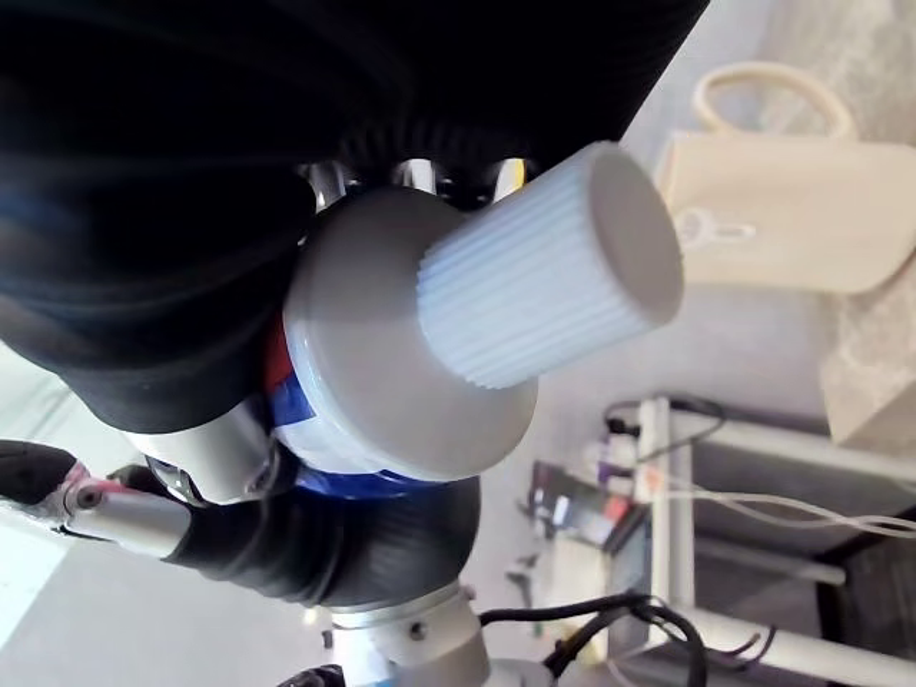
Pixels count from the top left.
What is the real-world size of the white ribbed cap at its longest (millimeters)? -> 48 millimeters
